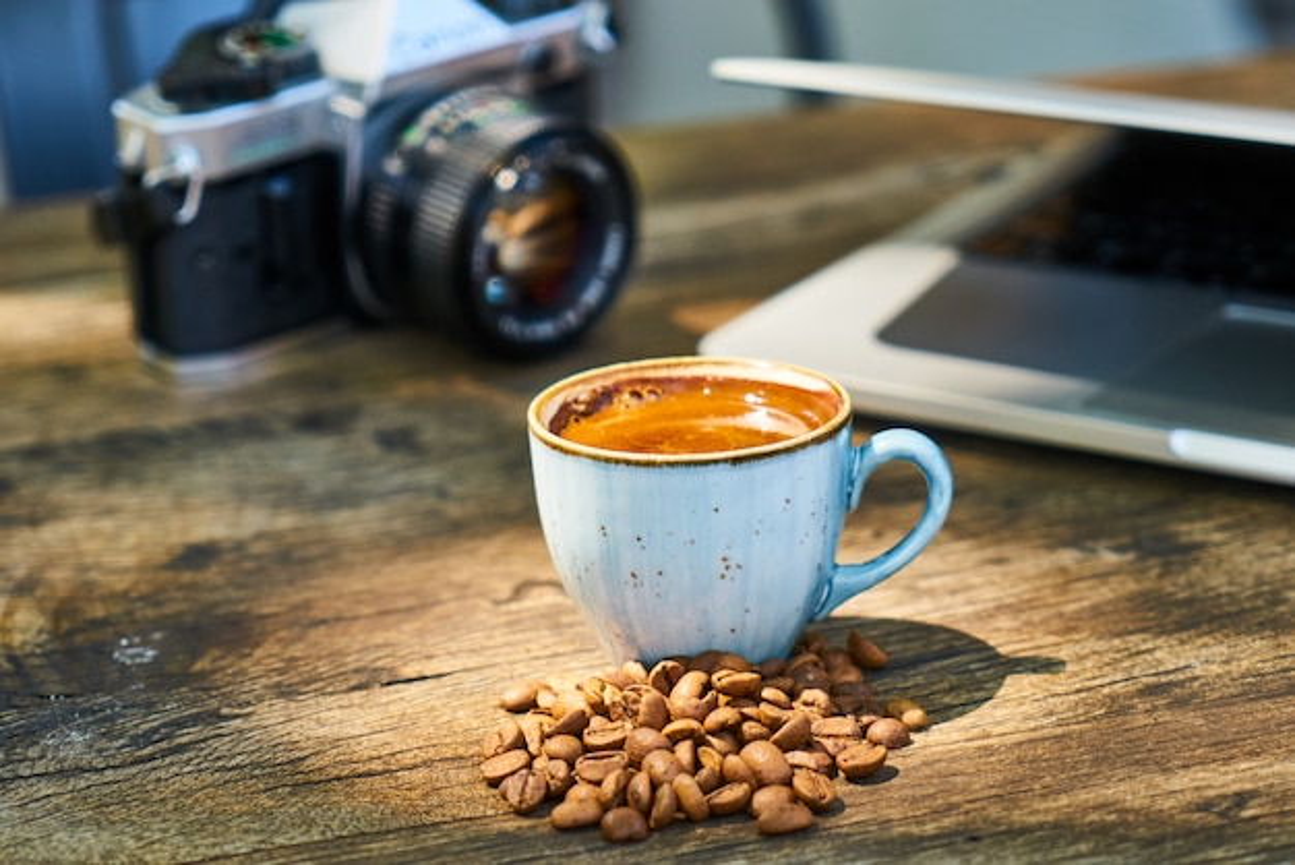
Q: Could you estimate how far the dark coffee in cup at (691, 414) is from the camera?
(A) 28.2 centimetres (B) 40.6 centimetres (C) 58.4 centimetres
A: (C) 58.4 centimetres
Q: Tell me if the camera strap lug at (185, 174) is beyond 33 centimetres from the camera.
(A) No (B) Yes
A: (B) Yes
Q: Please give distance of the camera strap lug at (185, 174) from the cup rim at (687, 363).
(A) 14.8 centimetres (B) 21.6 centimetres
A: (B) 21.6 centimetres
Q: What's the z-distance of the light blue ceramic cup at (714, 520) from the camera?
(A) 18.9 centimetres (B) 32.3 centimetres (C) 55.2 centimetres
A: (C) 55.2 centimetres
Q: Quick check: how far is the camera lens at (495, 222) from the dark coffee in cup at (691, 414)?
(A) 11.4 centimetres (B) 20.7 centimetres
A: (B) 20.7 centimetres
Q: Which one's nearer, the camera lens or the cup rim?
(A) the cup rim (B) the camera lens
A: (A) the cup rim
Q: What's the depth to the pile of coffee beans?
(A) 54.2 centimetres (B) 30.4 centimetres
A: (A) 54.2 centimetres
Q: Tell me the distance between the camera and the spot at pixel (164, 396).
(A) 40.7 centimetres (B) 78.6 centimetres
A: (B) 78.6 centimetres
